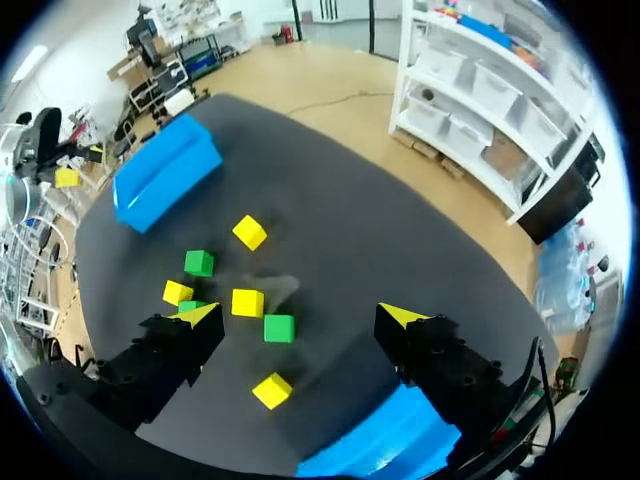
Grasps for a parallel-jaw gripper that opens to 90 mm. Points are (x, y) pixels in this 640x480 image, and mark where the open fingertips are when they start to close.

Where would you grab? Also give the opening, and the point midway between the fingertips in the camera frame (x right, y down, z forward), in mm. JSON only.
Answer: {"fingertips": [[202, 283], [204, 249]], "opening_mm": 52, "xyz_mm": [-149, 47, 275]}

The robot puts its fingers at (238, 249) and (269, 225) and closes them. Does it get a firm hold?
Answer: Yes

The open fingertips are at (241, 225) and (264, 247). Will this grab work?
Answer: Yes

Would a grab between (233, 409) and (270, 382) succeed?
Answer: No

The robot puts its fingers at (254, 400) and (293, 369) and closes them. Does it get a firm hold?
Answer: Yes

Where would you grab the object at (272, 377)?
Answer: [[260, 373], [291, 402]]

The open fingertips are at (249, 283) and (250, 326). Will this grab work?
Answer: Yes

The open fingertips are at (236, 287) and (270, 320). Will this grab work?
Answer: No

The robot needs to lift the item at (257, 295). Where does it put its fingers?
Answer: [[247, 332], [255, 277]]

